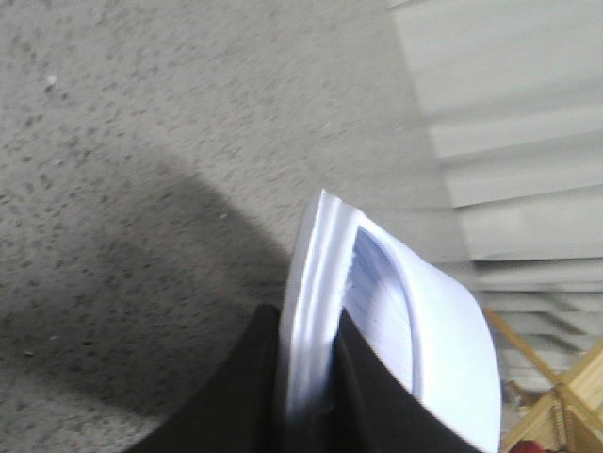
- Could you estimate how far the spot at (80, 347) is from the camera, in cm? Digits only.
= 15.8
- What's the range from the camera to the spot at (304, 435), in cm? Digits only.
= 8.7
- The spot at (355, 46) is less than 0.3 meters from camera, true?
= no
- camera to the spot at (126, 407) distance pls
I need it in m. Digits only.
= 0.173
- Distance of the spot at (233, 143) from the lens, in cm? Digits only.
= 24.4
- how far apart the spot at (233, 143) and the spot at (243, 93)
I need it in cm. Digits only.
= 3.2
